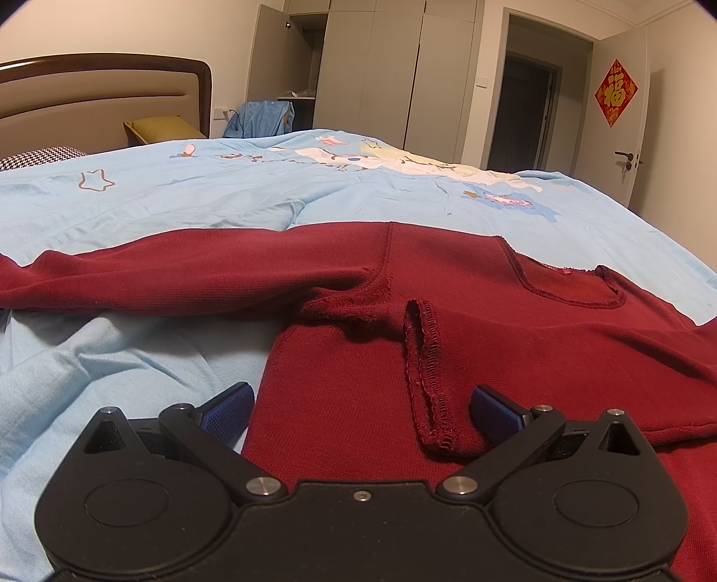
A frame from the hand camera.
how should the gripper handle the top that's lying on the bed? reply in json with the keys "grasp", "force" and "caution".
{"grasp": "pinch the folded sleeve by its cuff edge", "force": "gentle but firm enough that the fabric doesn't slip", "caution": "avoid catching the bedding underneath"}
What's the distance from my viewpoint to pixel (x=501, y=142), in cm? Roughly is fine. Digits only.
351
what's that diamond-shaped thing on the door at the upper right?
it's a red decoration with a gold chinese character on it.
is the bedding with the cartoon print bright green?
no, the bedding with the cartoon print is light blue.
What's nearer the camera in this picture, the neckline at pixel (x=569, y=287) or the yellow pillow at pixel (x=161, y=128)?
neckline
